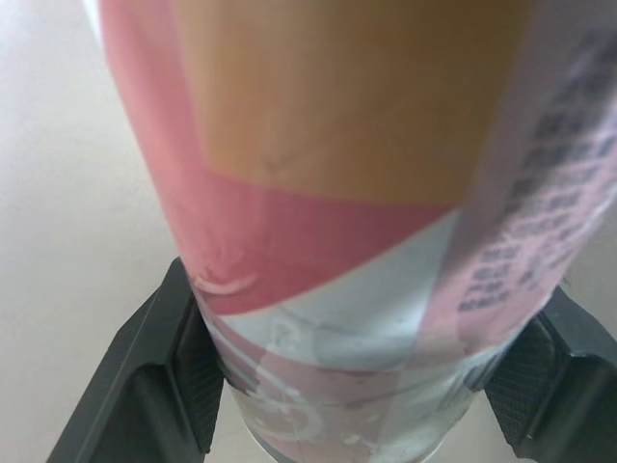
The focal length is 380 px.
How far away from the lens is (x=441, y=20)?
0.122 feet

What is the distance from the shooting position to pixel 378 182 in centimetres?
4.4

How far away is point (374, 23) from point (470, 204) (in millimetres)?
24

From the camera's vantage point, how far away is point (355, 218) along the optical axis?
0.05 meters

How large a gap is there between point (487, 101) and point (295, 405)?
2.01 inches

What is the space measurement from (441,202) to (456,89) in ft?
0.04

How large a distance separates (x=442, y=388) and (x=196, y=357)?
0.04 meters

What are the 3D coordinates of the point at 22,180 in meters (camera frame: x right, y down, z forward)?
(-0.096, -0.017, 0.125)

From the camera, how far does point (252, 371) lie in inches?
2.39

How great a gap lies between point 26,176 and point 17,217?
0.56 inches

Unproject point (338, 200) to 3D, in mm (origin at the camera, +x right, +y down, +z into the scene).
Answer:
(3, -4, 45)

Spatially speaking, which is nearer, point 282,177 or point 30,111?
point 282,177

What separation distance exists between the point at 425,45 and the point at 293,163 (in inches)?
0.72

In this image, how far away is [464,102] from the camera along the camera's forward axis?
0.04 metres

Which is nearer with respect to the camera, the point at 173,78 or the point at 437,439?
the point at 173,78

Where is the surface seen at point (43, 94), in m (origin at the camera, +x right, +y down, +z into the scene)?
(-0.091, -0.047, 0.128)

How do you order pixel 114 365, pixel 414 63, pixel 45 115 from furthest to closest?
pixel 45 115 → pixel 114 365 → pixel 414 63

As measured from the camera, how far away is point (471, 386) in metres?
0.07

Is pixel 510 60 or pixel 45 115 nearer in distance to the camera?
pixel 510 60

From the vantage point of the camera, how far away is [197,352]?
0.06 m

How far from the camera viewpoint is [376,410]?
0.194 ft

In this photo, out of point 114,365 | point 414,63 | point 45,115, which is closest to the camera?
point 414,63

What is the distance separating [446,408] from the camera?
0.215 feet
